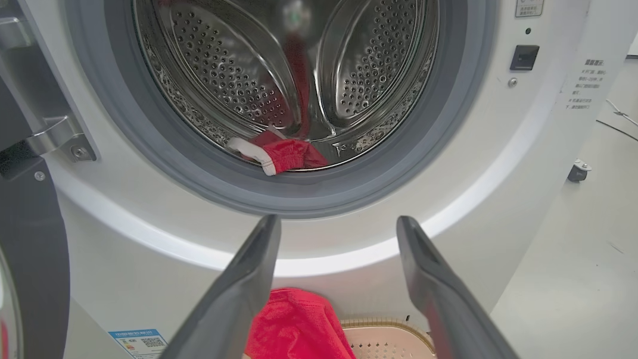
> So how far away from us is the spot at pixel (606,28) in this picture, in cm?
20.0
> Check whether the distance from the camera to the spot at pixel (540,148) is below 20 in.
yes
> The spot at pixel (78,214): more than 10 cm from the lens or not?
yes
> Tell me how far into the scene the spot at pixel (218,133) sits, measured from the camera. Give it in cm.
30.2
